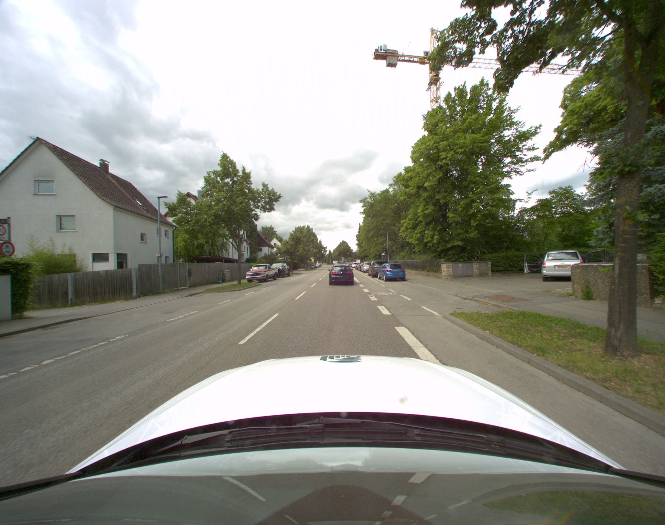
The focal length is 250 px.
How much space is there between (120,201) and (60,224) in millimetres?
3932

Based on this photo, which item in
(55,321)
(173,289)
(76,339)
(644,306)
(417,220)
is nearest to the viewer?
(76,339)

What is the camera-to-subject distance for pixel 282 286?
58.3 feet

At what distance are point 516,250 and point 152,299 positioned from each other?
26.4 meters

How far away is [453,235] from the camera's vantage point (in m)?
19.3

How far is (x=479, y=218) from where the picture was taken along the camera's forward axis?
667 inches

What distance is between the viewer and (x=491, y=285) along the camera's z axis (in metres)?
13.2

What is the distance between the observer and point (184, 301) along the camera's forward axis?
42.3 feet

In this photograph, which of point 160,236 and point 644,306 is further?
point 160,236

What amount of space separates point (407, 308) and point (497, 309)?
2.78 meters

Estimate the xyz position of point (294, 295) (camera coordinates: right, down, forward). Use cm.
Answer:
(-207, 166, 1205)

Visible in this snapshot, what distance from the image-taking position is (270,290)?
1543 cm

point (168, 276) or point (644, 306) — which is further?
point (168, 276)

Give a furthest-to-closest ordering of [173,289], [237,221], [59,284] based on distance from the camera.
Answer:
[237,221] → [173,289] → [59,284]

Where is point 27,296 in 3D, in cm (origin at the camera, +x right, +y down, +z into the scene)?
(-1165, 133, 936)

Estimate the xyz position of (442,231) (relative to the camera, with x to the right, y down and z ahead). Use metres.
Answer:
(7.95, -2.22, 18.74)

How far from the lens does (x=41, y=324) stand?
779 centimetres

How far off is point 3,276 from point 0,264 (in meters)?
0.45

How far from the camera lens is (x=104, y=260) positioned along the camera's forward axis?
18.3 metres

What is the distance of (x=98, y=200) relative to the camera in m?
18.0

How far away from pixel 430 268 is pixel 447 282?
601 cm

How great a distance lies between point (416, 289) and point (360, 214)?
1363 inches

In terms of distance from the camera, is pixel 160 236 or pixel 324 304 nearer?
pixel 324 304
